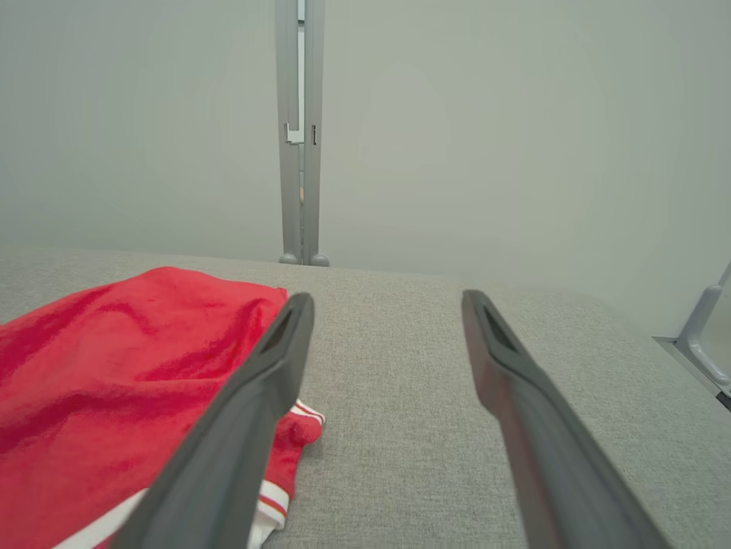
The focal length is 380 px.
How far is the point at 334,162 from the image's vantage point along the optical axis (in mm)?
725

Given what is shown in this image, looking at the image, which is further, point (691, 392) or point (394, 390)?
point (691, 392)

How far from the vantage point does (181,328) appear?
0.927 ft

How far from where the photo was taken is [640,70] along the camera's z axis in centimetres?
64.7

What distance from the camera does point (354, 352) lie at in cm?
32.9

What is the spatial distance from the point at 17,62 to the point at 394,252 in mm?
761

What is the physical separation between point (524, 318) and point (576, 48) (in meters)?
0.528

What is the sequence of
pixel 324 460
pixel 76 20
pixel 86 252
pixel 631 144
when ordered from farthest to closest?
pixel 631 144 > pixel 76 20 > pixel 86 252 > pixel 324 460

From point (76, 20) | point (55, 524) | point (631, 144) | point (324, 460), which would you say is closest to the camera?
point (55, 524)

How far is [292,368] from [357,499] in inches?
6.80

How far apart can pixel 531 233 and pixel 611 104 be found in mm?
275

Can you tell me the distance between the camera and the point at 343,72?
655 millimetres

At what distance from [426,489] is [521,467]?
18.6cm

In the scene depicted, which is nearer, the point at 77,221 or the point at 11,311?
the point at 11,311

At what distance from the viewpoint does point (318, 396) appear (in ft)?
0.925

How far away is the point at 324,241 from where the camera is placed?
803 mm

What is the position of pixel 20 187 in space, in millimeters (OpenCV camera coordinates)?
(-683, -172, 737)

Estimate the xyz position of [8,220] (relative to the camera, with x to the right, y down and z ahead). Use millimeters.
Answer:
(-737, -111, 767)

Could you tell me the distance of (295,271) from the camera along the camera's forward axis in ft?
1.565

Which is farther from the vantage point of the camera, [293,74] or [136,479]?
[293,74]

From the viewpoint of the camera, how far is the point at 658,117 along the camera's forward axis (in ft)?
2.241

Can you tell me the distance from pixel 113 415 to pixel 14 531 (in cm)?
6.3

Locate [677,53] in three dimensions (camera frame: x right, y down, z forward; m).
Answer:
(0.553, -0.392, 0.634)
